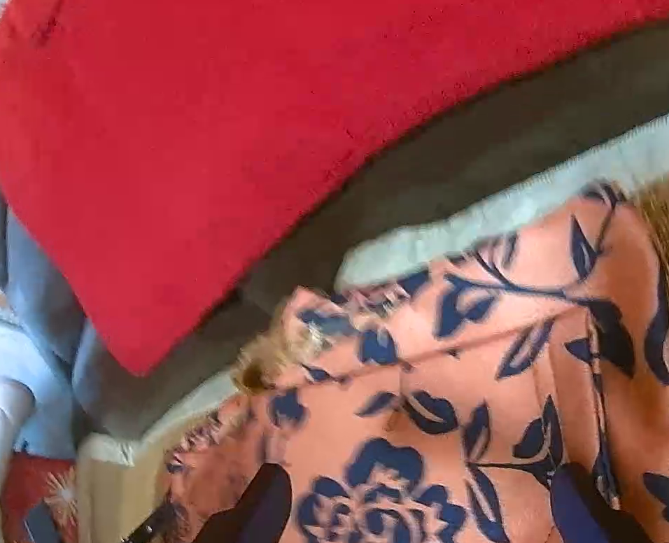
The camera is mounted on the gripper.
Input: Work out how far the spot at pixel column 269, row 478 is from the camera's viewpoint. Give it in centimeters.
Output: Approx. 10.6 cm.
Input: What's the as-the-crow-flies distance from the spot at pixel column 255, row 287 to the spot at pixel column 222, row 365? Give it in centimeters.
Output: Approx. 16.9 cm.
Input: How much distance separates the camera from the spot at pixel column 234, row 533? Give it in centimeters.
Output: Approx. 8.1 cm.
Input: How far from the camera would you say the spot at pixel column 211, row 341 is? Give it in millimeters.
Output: Approx. 448 mm.
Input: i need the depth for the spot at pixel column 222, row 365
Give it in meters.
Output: Approx. 0.477 m.
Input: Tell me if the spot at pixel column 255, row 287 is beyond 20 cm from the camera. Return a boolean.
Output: True
